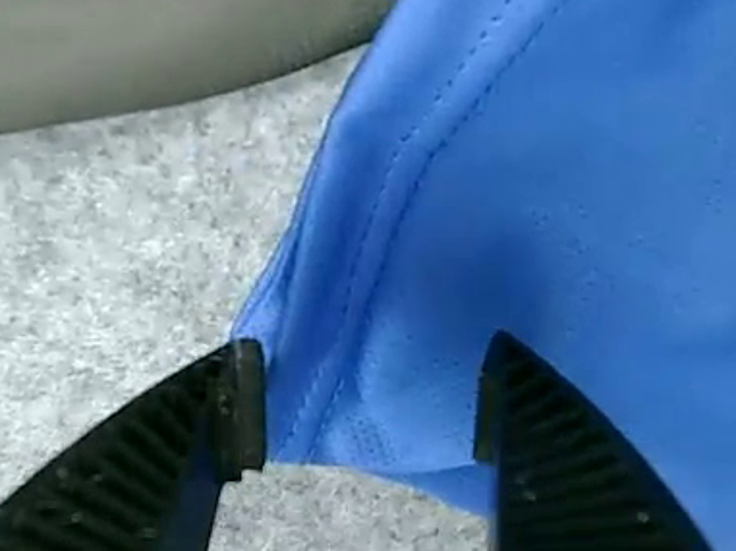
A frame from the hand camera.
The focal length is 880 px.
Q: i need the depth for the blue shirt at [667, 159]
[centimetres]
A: The depth is 13.4 cm.
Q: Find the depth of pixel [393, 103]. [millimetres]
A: It's 124 mm away.
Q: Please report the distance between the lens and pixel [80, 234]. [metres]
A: Roughly 0.137 m from the viewpoint.
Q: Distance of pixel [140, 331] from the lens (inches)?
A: That's 5.7 in.
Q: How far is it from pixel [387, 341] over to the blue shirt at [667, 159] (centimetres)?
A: Around 5.1 cm.
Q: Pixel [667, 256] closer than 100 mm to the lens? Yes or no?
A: No
